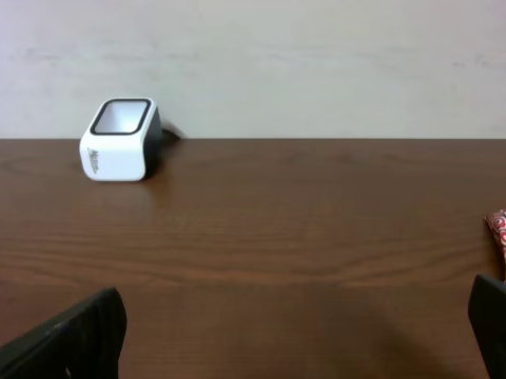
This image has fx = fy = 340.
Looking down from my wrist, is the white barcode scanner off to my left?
yes

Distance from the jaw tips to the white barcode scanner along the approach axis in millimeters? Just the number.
368

